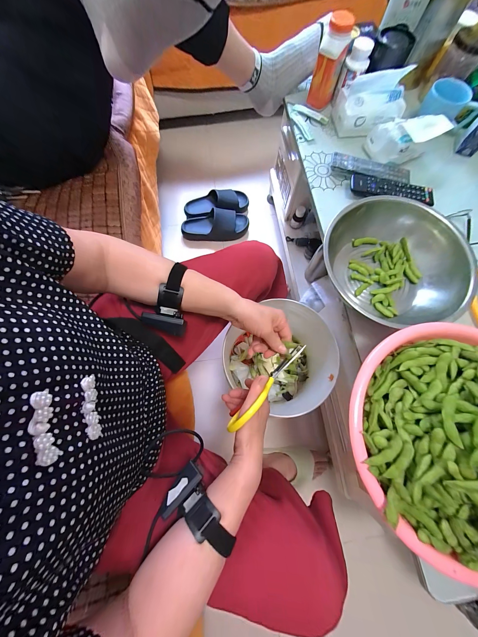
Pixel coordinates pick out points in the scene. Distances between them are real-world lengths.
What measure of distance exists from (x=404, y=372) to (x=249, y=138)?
1.202m

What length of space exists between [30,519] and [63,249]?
236 millimetres

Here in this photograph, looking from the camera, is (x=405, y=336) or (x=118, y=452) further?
(x=405, y=336)

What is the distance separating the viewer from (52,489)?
0.542ft

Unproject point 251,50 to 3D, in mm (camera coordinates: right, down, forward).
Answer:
(31, -654, 552)

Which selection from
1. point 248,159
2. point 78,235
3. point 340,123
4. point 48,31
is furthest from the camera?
point 248,159

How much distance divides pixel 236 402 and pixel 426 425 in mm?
284

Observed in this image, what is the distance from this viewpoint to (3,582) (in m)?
0.130

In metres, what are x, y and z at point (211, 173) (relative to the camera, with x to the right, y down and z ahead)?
(-0.139, -0.736, 1.150)

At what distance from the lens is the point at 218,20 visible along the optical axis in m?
0.489

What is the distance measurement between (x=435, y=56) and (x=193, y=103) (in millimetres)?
908

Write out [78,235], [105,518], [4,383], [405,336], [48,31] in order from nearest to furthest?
[4,383], [105,518], [78,235], [405,336], [48,31]

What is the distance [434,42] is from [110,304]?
3.232 ft

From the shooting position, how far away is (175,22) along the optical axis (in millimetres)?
308

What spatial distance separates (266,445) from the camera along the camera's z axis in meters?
0.751

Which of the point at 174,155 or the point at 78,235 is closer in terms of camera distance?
the point at 78,235

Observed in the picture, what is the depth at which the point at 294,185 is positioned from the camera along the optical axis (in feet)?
2.475

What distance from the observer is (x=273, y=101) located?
64.5 centimetres

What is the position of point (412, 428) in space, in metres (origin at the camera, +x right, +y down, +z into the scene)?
(0.228, 0.146, 0.299)

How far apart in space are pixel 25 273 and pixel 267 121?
1.293 metres

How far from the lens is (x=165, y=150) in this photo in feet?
3.641

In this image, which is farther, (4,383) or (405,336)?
(405,336)

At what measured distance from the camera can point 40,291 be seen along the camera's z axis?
21.2 centimetres
